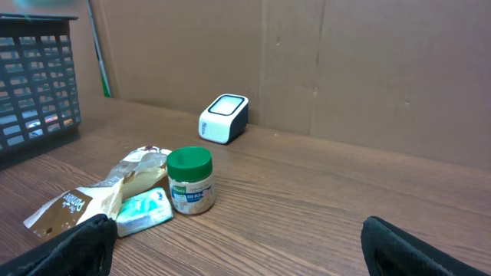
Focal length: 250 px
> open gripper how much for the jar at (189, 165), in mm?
64 mm
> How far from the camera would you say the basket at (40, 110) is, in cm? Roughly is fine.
53 cm
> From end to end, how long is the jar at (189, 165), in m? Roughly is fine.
0.10 m
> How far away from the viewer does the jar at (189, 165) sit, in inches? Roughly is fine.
14 in
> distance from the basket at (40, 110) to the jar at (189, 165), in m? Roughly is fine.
0.41 m
